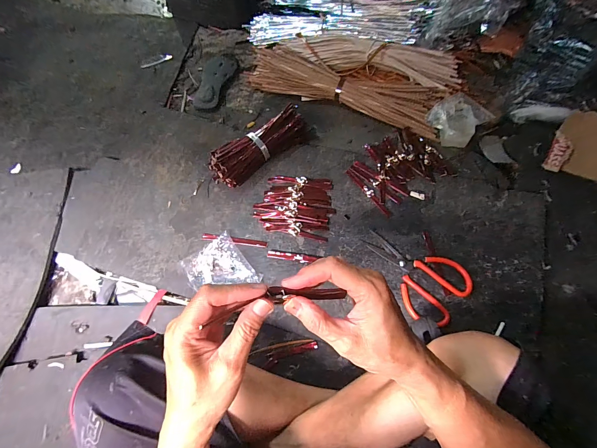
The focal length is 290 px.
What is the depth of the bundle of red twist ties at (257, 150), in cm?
70.0
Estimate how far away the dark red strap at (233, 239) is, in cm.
64.2
